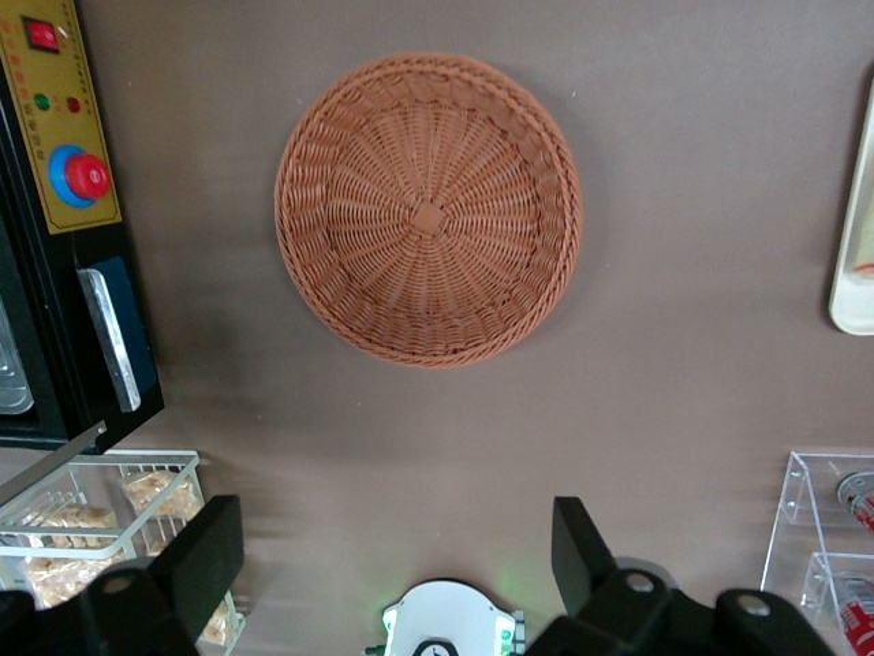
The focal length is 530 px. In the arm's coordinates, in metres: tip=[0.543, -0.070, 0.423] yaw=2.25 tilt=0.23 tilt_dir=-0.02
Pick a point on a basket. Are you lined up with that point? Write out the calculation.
Basket: pixel (429, 197)
Where the gripper would land: (485, 252)
Offset right in the image: about -0.057 m
Offset up in the image: about 0.055 m
Image right, in the arm's axes = (cos(yaw), sin(yaw)) = (cos(2.25), sin(2.25)) = (-0.628, 0.778)
Image up, in the arm's axes = (-sin(yaw), cos(yaw)) = (-0.778, -0.628)
Move = offset right * image right + offset up * image up = -0.057 * (-0.628, 0.778) + 0.055 * (-0.778, -0.628) = (-0.007, -0.079) m
New position = tip + move = (0.543, -0.070) + (-0.007, -0.079) = (0.536, -0.149) m
Length of the move = sqrt((-0.007)^2 + (-0.079)^2) = 0.079 m
Lined up (within 0.02 m)? 0.079 >= 0.02, so no
